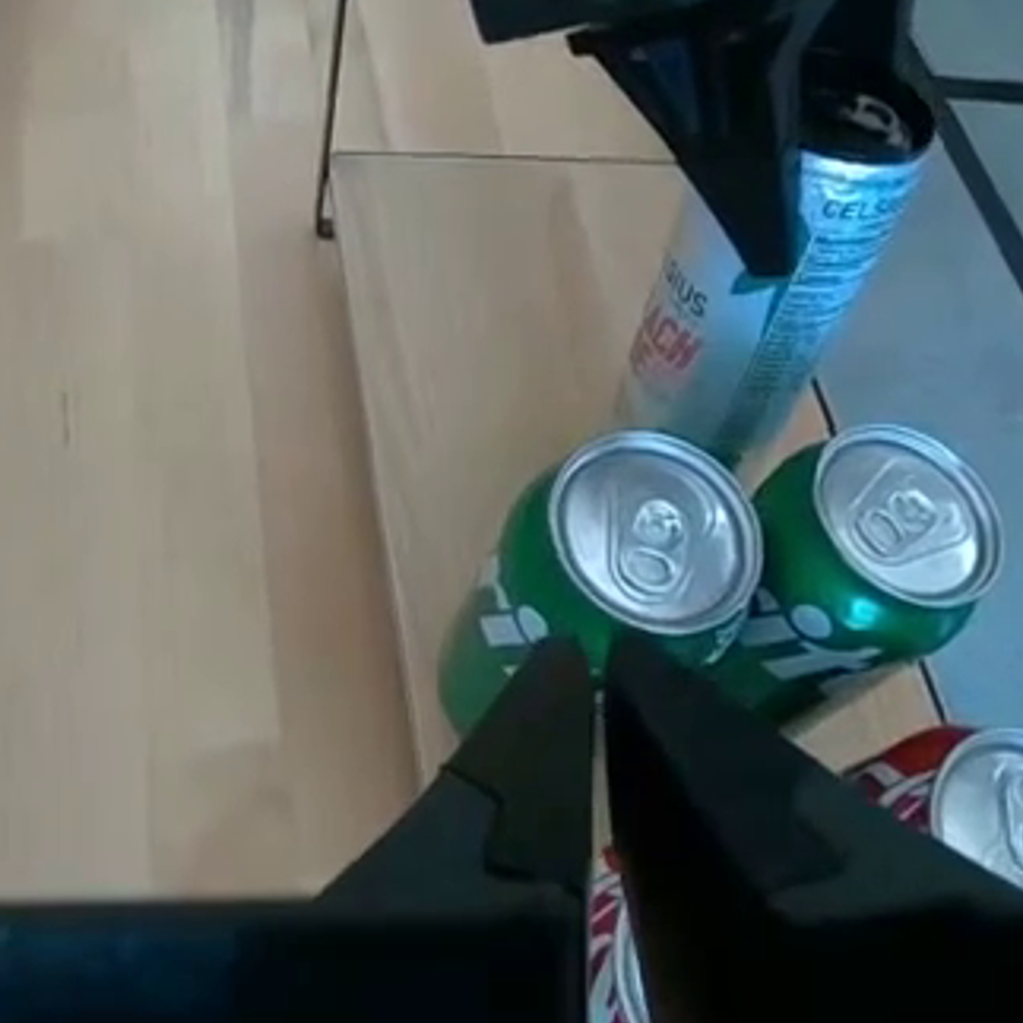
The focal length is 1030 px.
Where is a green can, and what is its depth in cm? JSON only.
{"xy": [878, 514], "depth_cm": 26.7}
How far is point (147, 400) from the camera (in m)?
0.428
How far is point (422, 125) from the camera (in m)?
0.543
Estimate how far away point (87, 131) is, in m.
0.490
